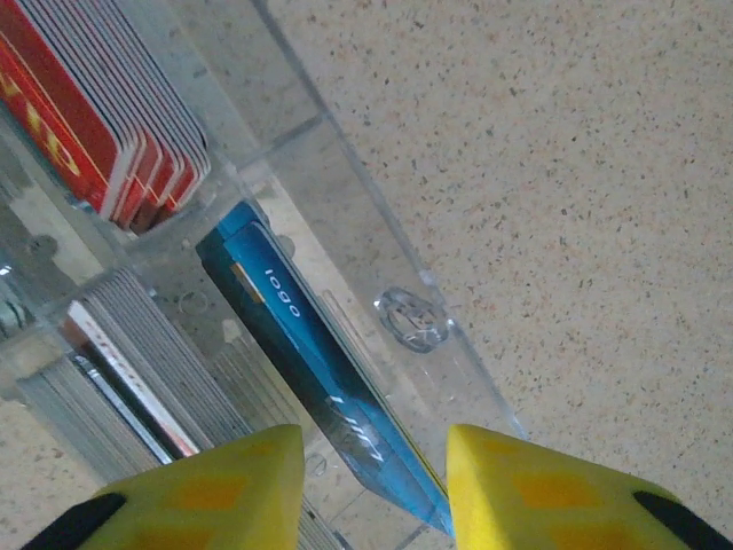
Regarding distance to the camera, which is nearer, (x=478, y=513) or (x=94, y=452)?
(x=478, y=513)

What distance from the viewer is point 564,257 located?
23.4 cm

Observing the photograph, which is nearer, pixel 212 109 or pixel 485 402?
pixel 212 109

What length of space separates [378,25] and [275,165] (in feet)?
0.261

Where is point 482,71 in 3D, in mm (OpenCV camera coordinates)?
(55, -101, 216)

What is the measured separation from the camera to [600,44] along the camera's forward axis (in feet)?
0.804

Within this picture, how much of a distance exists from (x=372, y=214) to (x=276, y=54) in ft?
0.246

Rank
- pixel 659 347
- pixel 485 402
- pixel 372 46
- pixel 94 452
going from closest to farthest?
pixel 94 452
pixel 372 46
pixel 485 402
pixel 659 347

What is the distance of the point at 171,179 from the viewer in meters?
0.083

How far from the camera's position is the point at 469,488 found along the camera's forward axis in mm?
74

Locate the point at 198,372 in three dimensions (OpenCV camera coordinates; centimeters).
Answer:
(-3.7, 2.0, 9.7)

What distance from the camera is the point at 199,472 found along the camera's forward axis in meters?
0.071

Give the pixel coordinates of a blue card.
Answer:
[300,356]

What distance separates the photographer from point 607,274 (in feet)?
0.806

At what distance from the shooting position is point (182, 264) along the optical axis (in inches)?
6.34

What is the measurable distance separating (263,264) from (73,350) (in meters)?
0.053

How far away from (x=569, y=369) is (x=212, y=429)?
0.197 meters

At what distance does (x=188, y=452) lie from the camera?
101 mm
